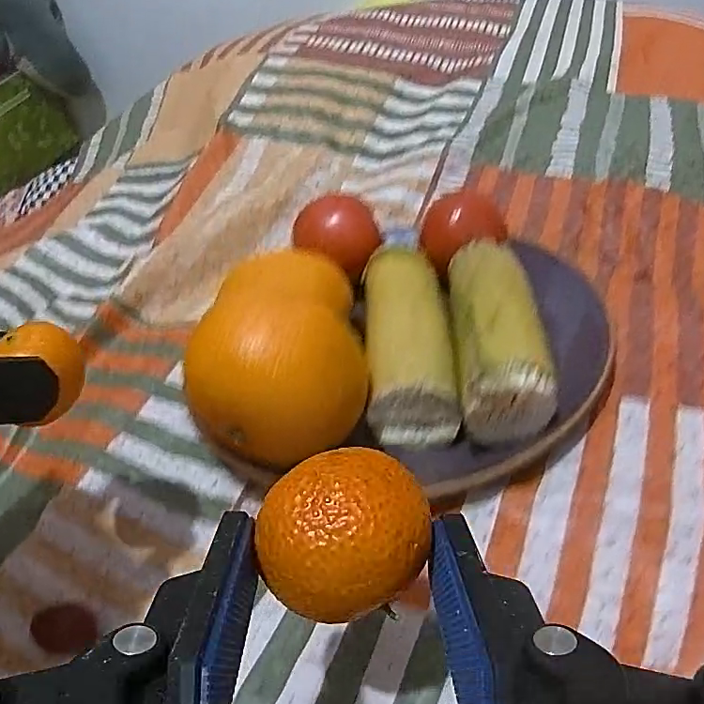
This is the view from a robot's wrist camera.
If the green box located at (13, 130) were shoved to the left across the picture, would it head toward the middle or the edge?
the edge
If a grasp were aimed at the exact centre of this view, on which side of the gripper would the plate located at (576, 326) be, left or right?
right
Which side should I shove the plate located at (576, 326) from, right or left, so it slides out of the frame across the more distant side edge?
right
